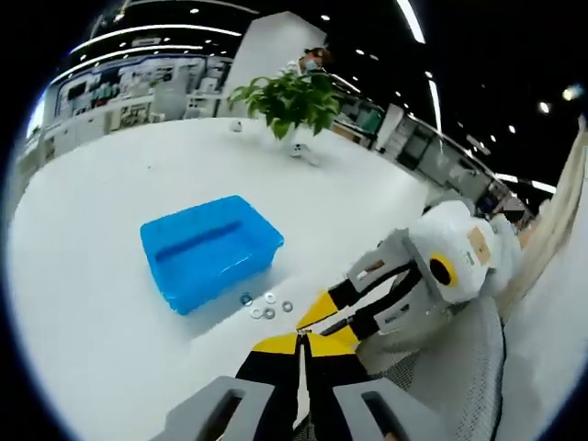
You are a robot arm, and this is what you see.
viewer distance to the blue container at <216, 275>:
18.8 cm
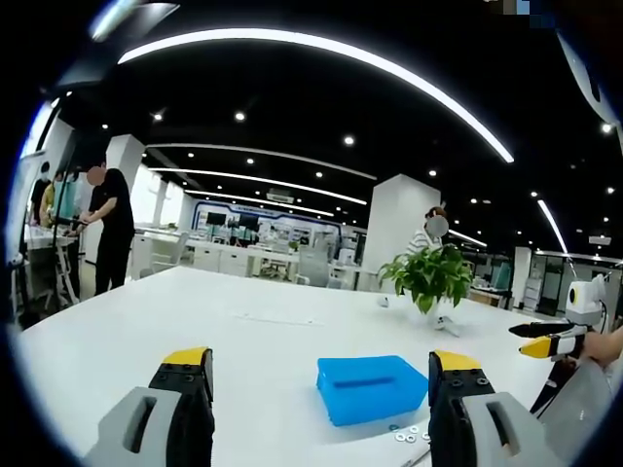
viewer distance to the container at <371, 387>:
30.9 cm
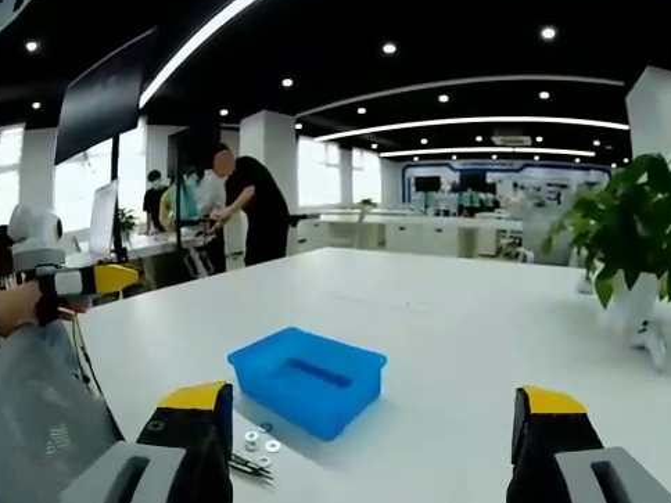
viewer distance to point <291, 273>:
96.9 cm
